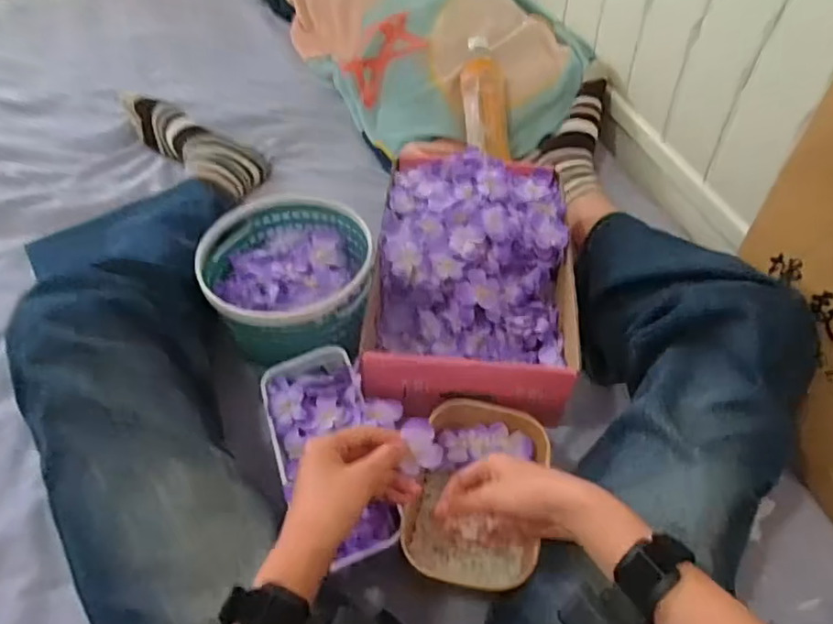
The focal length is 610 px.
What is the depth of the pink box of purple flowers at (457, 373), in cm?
68.7
